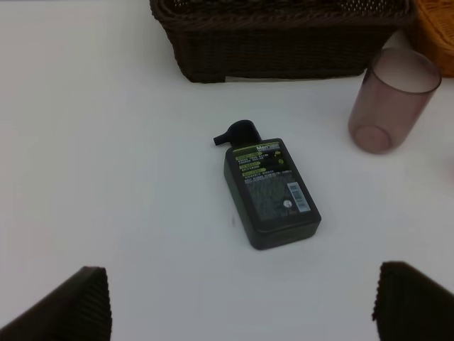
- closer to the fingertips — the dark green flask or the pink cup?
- The dark green flask
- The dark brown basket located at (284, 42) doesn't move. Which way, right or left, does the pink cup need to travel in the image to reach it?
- Left
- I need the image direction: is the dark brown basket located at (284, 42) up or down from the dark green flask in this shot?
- Up
